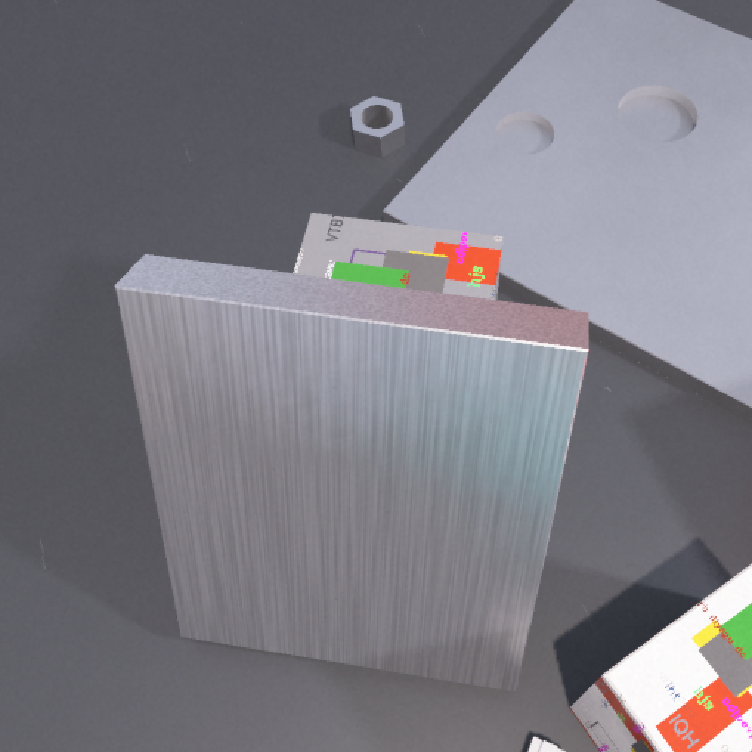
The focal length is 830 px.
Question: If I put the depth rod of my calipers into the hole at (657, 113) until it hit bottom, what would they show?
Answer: 0.006m

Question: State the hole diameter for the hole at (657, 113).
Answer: 0.040m

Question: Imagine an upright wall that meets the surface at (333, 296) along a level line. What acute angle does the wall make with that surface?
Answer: 64 deg

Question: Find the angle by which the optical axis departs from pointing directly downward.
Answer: 30 deg

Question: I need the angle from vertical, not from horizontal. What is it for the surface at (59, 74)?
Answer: 90 deg

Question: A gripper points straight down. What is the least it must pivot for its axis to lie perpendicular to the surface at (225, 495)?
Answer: 64 deg

